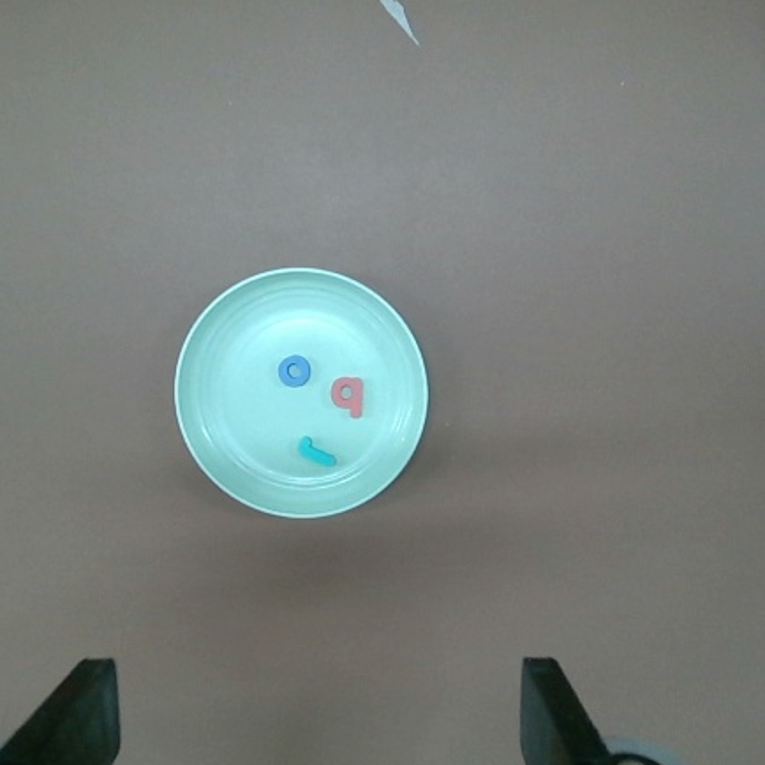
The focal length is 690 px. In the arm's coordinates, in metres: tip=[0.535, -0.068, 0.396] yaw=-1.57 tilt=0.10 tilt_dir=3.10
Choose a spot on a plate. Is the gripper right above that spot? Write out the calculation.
Plate: at (302, 393)
Spot straight below the gripper: (354, 398)
Offset right in the picture ≈ -0.042 m
Offset up in the picture ≈ 0.005 m
Picture right, in the arm's axes = (cos(yaw), sin(yaw)) = (cos(-1.57), sin(-1.57)) = (0.001, -1.000)
Picture up, in the arm's axes = (-sin(yaw), cos(yaw)) = (1.000, 0.001)
Move = offset right × picture right + offset up × picture up = -0.042 × (0.001, -1.000) + 0.005 × (1.000, 0.001) = (0.005, 0.042) m
Target = tip + move = (0.535, -0.068) + (0.005, 0.042) = (0.540, -0.026) m
Distance to move = √(0.005² + 0.042²) = 0.042 m
Lined up (within 0.02 m)? 0.042 ≥ 0.02, so no
